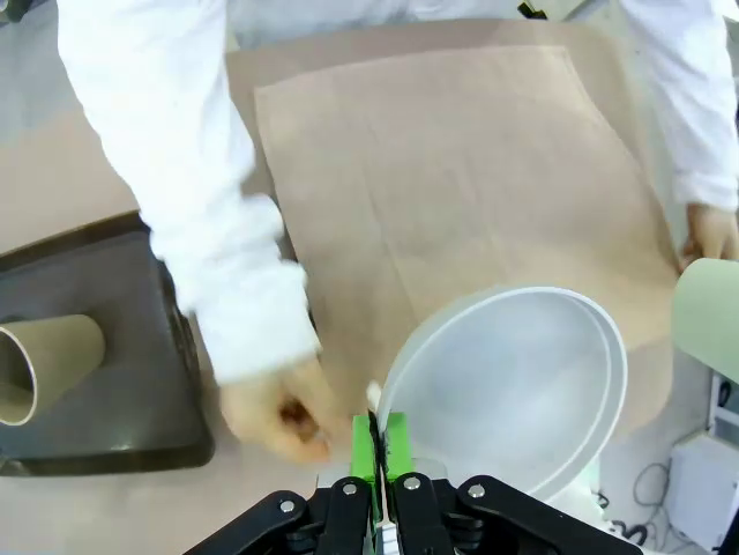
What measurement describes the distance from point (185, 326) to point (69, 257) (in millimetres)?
167

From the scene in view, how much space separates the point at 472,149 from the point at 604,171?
19.2 centimetres

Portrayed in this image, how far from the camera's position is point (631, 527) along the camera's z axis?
5.334 feet

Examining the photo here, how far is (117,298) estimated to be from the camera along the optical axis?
1.348ft

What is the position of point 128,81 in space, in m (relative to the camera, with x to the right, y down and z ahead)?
(-0.148, -0.126, 0.209)

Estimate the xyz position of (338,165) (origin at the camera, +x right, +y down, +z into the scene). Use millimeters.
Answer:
(-31, -125, 429)

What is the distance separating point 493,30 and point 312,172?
0.297 metres

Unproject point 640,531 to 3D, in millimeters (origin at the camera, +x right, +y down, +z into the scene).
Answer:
(1471, 1329, 1642)

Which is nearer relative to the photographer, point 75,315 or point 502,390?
point 502,390

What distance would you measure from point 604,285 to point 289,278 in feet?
1.326

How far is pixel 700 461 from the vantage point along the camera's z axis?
4.706 ft

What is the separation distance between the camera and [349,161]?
1.409ft

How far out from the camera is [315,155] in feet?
1.410

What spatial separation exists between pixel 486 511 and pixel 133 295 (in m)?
0.437

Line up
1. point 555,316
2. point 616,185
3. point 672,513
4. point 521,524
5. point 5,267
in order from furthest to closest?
1. point 672,513
2. point 616,185
3. point 5,267
4. point 555,316
5. point 521,524

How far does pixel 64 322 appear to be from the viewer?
0.343 m

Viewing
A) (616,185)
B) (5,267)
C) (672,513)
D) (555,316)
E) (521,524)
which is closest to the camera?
(521,524)

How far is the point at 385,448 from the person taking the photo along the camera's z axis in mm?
121

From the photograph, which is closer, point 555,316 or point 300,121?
point 555,316

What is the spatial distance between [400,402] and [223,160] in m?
0.194

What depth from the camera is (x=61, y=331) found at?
325 millimetres

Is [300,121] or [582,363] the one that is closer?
[582,363]

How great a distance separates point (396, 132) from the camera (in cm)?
43.9
